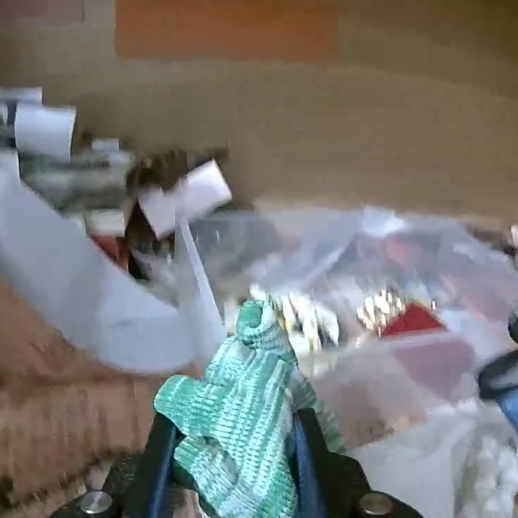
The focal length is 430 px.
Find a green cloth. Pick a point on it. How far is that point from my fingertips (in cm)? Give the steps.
Where the fingertips would meet: pixel (236, 426), depth ≈ 13.1 cm
Green cloth: pixel (237, 421), depth ≈ 10.6 cm
Forward = object depth - fingertip depth = 10.6 - 13.1 = -2.5 cm
Right of the fingertips ≈ 0.0 cm
Down from the fingertips ≈ -0.8 cm
Straight-line distance = sqrt(forward^2 + right^2 + down^2) = sqrt((-2.5)^2 + 0.0^2 + (-0.8)^2) = 2.6 cm
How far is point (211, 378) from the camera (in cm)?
12.0
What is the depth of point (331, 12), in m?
0.33
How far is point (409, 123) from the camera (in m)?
0.41
